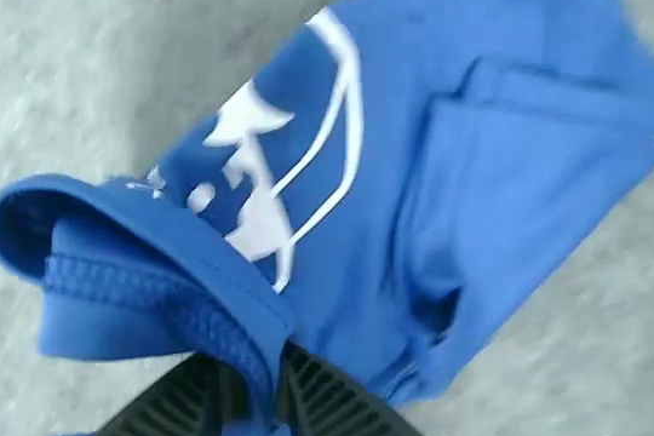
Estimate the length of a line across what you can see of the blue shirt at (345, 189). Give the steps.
Actual span ≈ 14.8 cm
Edges: (271, 61), (454, 376)
Span in the image = √((454 − 271)² + (376 − 61)²) = 364 px
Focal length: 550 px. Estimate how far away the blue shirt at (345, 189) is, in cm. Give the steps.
Distance from the camera = focal length × actual span ÷ span in the image = 550 × 14.8 ÷ 364 = 22.4 cm
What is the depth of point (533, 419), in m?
0.237
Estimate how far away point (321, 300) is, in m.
0.229
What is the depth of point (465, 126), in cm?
21.1
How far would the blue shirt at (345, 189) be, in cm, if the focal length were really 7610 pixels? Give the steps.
Distance from the camera = focal length × actual span ÷ span in the image = 7610 × 14.8 ÷ 364 = 309.4 cm
